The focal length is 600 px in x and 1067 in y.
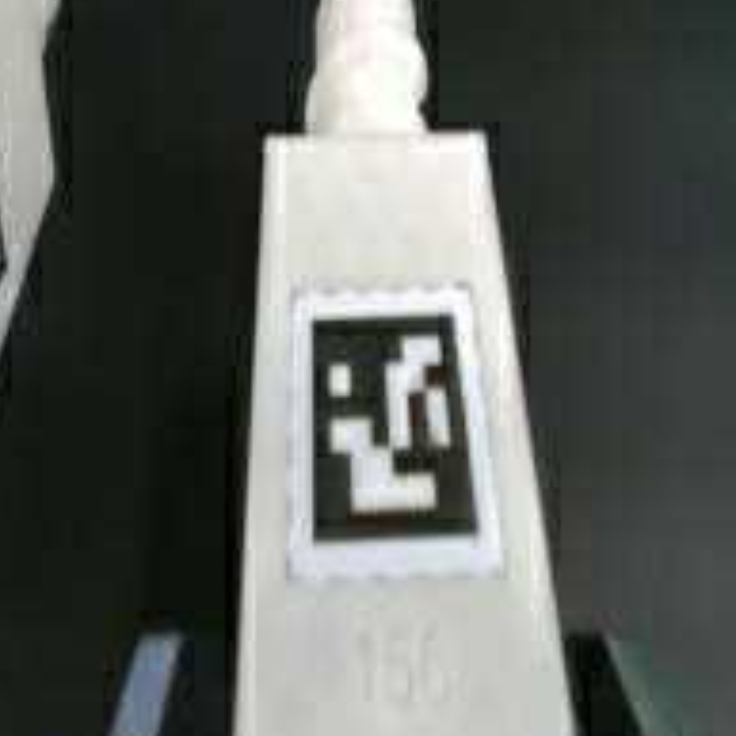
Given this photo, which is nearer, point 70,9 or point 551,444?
point 551,444

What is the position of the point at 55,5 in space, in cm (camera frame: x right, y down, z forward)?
(-7.9, -5.2, 15.1)

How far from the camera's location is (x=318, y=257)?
0.238 feet

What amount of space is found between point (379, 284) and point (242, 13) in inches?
4.15

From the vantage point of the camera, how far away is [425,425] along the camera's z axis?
0.250ft

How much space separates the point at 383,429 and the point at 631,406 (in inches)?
2.89

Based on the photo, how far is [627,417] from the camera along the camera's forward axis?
12.4 cm

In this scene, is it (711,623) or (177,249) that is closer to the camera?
(711,623)

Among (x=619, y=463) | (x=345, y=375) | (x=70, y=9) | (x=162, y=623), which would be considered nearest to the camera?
(x=345, y=375)

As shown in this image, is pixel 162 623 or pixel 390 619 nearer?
pixel 390 619

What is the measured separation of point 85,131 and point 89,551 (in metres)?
0.064

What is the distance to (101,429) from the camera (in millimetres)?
112

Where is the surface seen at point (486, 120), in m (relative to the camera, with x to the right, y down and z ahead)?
(0.030, -0.035, 0.154)

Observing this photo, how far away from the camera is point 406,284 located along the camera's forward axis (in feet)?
0.258

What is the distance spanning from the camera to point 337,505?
7.1cm

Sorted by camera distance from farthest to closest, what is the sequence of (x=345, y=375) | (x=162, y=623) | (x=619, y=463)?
1. (x=619, y=463)
2. (x=162, y=623)
3. (x=345, y=375)

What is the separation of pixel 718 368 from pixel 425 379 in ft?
0.279

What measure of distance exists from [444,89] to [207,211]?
6.4 cm

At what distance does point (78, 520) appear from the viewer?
10.5cm

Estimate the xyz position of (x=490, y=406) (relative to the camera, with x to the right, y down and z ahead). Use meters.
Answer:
(0.016, 0.003, 0.078)

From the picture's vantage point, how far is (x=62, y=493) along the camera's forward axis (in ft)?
0.350

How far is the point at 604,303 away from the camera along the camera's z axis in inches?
5.30

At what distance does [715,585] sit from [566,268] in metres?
0.047
